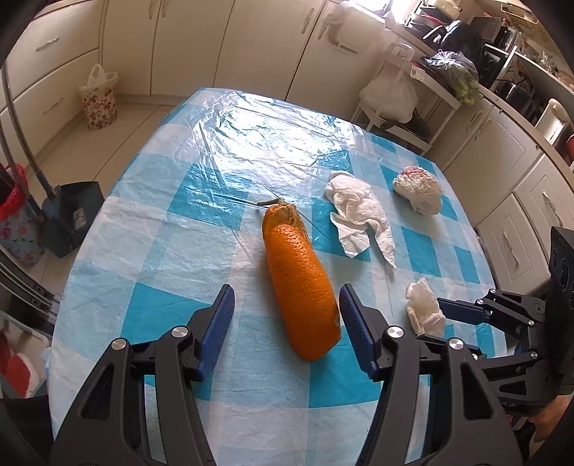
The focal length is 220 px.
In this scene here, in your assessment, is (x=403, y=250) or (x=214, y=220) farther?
(x=403, y=250)

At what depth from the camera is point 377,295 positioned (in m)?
0.161

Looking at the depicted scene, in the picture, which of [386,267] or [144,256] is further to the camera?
[386,267]

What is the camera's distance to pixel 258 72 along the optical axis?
82.5 centimetres

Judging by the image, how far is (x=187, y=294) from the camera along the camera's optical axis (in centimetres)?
11.7

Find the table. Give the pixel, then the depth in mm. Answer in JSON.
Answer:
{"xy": [172, 251], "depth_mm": 128}

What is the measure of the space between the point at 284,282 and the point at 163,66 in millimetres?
1217

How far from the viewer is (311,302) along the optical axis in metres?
0.114

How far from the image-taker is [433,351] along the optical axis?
2.74 inches

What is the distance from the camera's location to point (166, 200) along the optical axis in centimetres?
14.7

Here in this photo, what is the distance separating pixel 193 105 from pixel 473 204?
965mm

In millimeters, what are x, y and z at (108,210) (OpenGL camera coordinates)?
(-131, 17, -124)

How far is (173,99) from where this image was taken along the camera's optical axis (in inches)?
35.95

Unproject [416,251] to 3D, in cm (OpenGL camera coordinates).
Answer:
(14.2, -2.0, -20.9)

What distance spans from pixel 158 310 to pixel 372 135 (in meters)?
0.382

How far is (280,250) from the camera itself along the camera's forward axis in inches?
5.09

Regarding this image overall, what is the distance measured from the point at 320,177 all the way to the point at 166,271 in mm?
170

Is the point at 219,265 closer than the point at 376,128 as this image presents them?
Yes

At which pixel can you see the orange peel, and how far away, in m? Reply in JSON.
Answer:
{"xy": [300, 287], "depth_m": 0.118}
